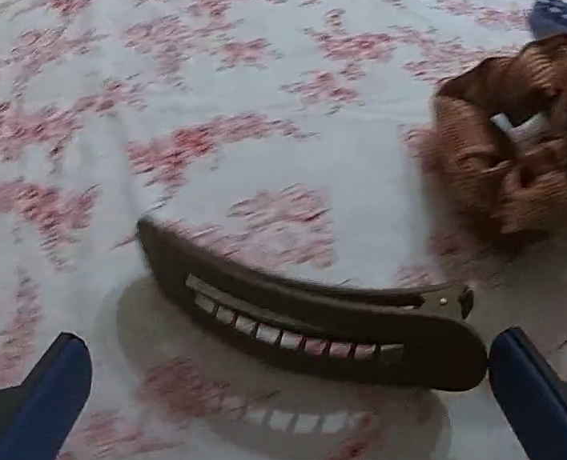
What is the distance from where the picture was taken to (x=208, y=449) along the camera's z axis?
122 mm

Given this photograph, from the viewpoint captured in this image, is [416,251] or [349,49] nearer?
[416,251]

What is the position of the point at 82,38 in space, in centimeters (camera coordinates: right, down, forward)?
(-11.7, -10.9, 25.2)

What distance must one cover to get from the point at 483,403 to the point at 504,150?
3.19 inches

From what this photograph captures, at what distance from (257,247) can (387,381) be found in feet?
0.205

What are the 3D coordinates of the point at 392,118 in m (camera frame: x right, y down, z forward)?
(0.046, -0.046, 0.199)

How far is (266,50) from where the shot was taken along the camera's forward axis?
234 millimetres

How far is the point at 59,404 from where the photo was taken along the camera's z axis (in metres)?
0.096

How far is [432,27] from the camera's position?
0.247 metres

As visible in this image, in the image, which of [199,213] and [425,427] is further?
[199,213]

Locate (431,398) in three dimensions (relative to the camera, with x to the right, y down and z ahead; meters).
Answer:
(0.041, 0.048, 0.128)

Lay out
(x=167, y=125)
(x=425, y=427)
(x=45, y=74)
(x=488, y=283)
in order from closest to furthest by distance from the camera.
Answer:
(x=425, y=427) → (x=488, y=283) → (x=167, y=125) → (x=45, y=74)

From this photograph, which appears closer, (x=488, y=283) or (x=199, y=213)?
(x=488, y=283)

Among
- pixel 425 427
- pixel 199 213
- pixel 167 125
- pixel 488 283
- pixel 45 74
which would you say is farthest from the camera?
pixel 45 74

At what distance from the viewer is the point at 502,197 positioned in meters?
0.135

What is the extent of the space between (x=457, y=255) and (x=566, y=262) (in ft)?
0.137

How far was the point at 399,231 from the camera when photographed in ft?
0.538

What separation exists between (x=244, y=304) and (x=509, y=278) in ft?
0.288

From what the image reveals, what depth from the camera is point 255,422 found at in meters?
0.126

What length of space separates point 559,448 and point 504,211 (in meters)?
0.074

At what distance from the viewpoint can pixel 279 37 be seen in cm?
24.1

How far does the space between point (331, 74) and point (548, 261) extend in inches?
5.00

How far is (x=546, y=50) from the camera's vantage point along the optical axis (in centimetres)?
14.7
